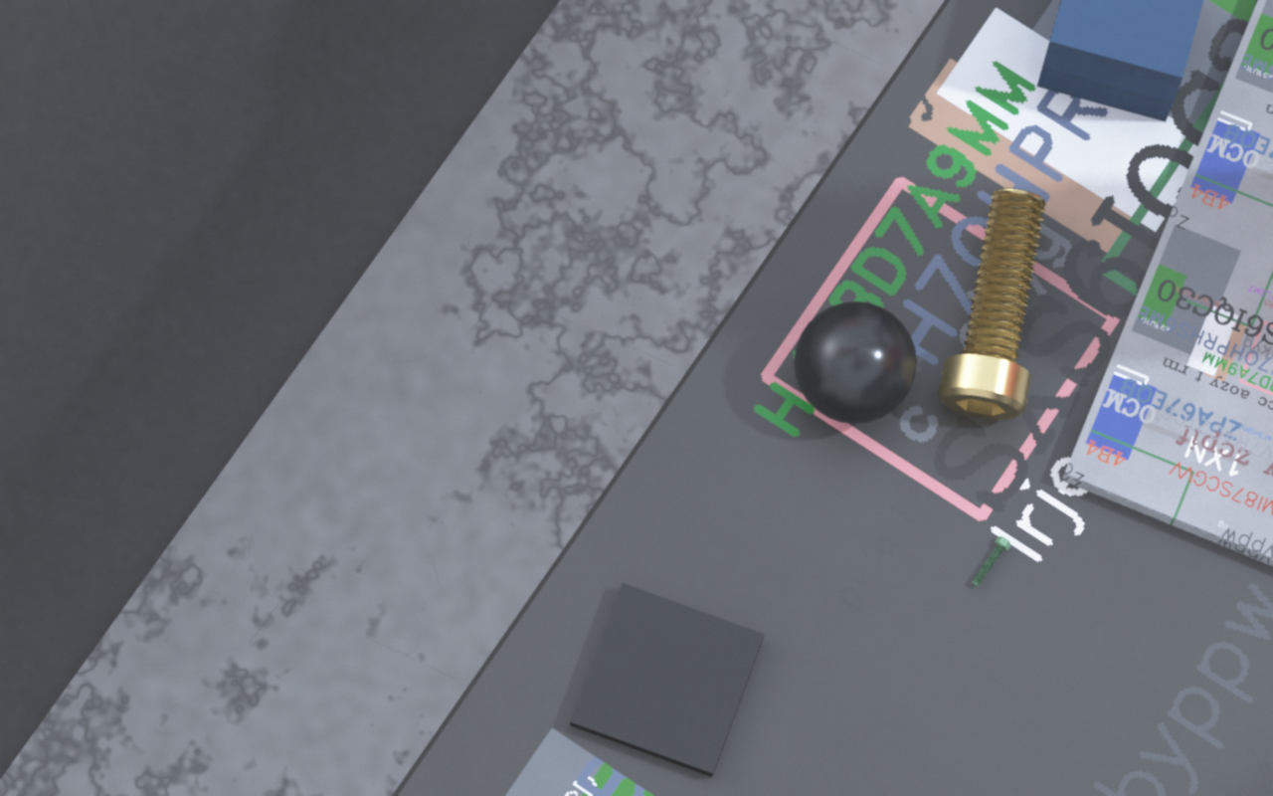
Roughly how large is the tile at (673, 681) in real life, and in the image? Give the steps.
True size ≈ 5.3 cm
Opposite edges: (595, 653), (738, 705)
Size in pixels = √((738 - 595)² + (705 - 653)²) = 152 px
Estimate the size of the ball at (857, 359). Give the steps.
True size ≈ 4.2 cm
Opposite edges: (812, 405), (898, 319)
Size in pixels = √((898 - 812)² + (405 - 319)²) = 122 px
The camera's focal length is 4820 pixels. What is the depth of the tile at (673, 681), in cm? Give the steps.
Depth = focal length × true size / size in pixels = 4820 × 5.3 / 152 = 168.1 cm
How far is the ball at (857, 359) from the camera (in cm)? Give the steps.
Depth = focal length × true size / size in pixels = 4820 × 4.2 / 122 = 165.9 cm
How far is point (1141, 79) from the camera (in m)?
1.696
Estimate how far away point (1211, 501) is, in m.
1.682
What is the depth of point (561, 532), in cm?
249.0
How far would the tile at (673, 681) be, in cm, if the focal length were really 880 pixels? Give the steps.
Depth = focal length × true size / size in pixels = 880 × 5.3 / 152 = 30.7 cm
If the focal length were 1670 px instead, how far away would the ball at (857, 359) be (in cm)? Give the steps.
Depth = focal length × true size / size in pixels = 1670 × 4.2 / 122 = 57.5 cm
